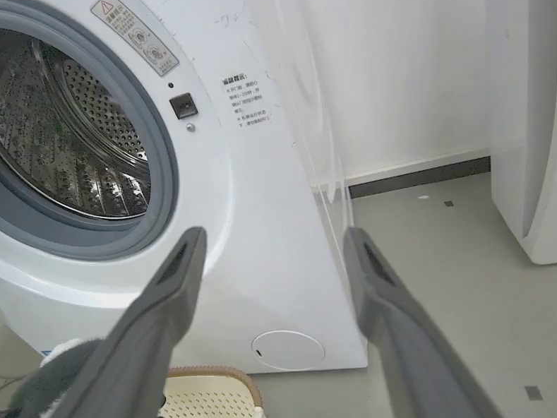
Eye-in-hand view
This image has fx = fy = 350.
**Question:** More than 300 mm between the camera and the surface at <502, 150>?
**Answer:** yes

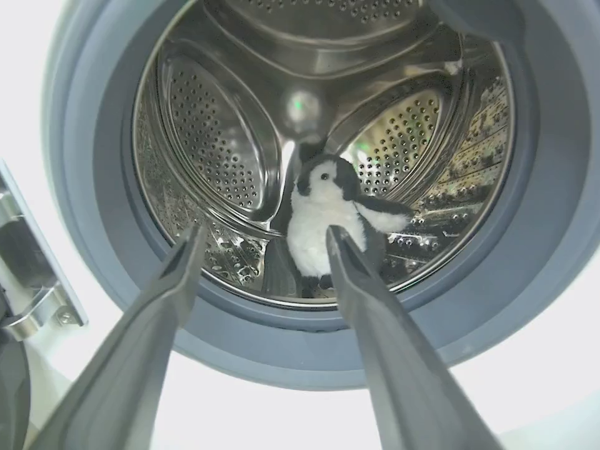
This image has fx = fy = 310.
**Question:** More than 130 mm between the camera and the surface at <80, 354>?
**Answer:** yes

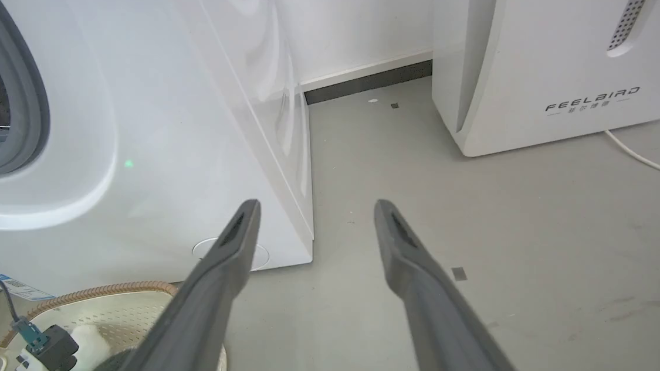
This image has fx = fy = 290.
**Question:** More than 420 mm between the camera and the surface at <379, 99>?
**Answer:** yes

